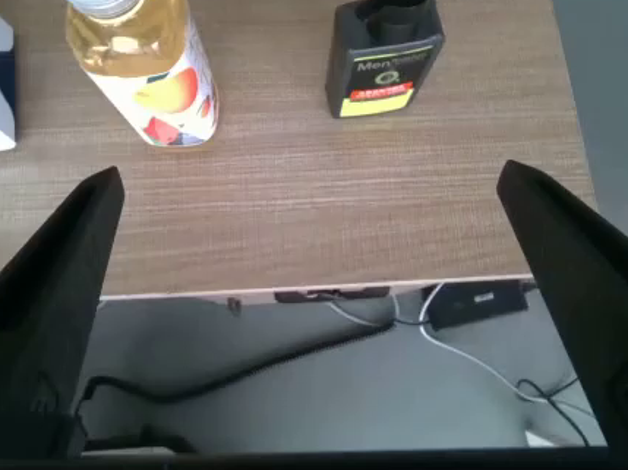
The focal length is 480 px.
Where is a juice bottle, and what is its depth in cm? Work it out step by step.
Pixel: (133, 51)
Endpoints: (77, 60), (193, 21)
Size in the image = √((193 − 77)² + (60 − 21)²) = 122 px
True size ≈ 6.2 cm
Distance = focal length × true size ÷ size in the image = 480 × 6.2 ÷ 122 = 24.4 cm
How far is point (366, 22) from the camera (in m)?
0.264
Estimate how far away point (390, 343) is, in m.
1.019
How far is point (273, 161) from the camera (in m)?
0.371
